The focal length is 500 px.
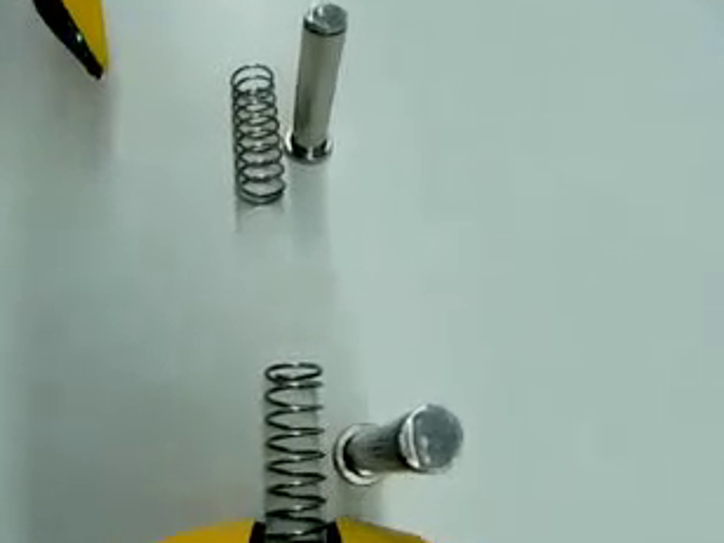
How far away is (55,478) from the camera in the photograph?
10.9 centimetres

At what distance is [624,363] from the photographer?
157mm

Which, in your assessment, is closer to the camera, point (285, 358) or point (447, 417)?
point (447, 417)

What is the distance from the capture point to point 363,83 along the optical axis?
0.185 meters

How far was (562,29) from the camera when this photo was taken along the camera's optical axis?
0.768 ft

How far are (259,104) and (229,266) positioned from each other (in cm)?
6.0

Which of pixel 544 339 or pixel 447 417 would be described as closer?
pixel 447 417

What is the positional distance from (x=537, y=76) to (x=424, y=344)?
5.65 inches

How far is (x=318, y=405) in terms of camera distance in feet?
0.434

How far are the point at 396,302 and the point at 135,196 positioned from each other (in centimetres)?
9.0

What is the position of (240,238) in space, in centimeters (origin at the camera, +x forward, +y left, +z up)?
(14.9, 3.7, 1.0)

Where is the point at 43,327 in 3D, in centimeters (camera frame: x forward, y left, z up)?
(12.5, 9.4, -1.6)

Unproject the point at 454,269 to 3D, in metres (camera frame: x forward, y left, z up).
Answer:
(0.158, -0.030, 0.001)

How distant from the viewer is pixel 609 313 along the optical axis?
164 millimetres

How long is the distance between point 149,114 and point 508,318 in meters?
0.143

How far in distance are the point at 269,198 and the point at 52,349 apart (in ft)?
0.267

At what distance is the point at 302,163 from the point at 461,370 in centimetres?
8.5

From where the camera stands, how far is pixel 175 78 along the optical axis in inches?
6.73

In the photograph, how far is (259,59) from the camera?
18.2cm

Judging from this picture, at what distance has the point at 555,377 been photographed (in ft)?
0.492

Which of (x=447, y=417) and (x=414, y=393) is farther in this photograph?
(x=414, y=393)

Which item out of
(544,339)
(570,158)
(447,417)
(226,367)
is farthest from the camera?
(570,158)

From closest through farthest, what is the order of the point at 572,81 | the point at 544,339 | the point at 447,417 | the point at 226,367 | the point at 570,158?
the point at 447,417 → the point at 226,367 → the point at 544,339 → the point at 570,158 → the point at 572,81
